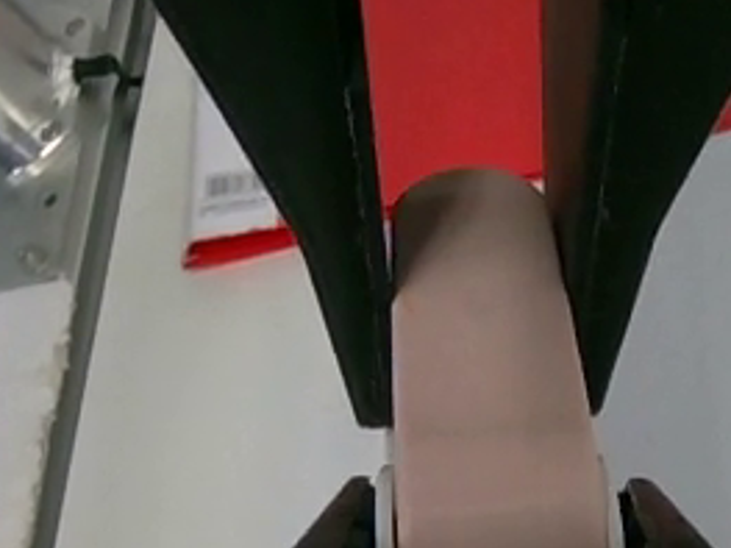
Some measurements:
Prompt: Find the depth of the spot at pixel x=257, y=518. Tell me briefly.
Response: Roughly 0.380m.

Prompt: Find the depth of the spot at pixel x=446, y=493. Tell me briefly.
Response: Roughly 0.115m.

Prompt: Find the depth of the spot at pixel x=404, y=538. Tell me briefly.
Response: Roughly 0.115m.

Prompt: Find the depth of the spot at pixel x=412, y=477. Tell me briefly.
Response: Roughly 0.117m.

